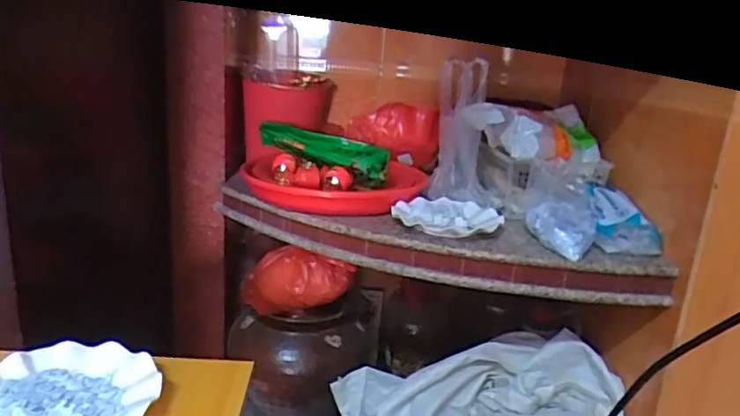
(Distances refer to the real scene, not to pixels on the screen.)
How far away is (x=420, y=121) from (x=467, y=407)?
57.0 centimetres

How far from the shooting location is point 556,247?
83.9 cm

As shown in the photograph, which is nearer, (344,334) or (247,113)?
(344,334)

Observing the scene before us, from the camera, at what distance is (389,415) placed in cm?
99.3

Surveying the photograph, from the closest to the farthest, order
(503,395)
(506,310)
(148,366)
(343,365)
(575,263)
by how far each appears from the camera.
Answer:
(148,366), (575,263), (503,395), (343,365), (506,310)

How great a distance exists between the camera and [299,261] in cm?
109.2

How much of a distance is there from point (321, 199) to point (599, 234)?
44.5 cm

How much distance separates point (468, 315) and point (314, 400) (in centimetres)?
43.4

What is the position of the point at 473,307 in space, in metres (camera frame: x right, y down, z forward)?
(0.244, 0.233, 1.311)

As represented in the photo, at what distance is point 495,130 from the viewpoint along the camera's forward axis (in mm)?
985

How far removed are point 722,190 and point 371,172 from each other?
0.559 metres

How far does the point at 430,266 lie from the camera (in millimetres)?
860

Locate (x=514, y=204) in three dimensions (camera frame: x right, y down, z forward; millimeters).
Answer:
(259, -6, 1002)

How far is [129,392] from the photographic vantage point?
57.4 cm

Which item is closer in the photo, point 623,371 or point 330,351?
point 623,371

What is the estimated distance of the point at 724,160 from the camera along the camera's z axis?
0.737 meters

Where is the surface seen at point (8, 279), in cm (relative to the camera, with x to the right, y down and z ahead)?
(-41.6, 8.3, 64.1)

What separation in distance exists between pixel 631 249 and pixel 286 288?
625 mm

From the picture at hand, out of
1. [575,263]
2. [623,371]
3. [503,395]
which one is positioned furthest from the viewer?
[503,395]

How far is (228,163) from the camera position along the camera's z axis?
1.165m

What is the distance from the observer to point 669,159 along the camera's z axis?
94.8cm

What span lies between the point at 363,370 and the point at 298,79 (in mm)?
613
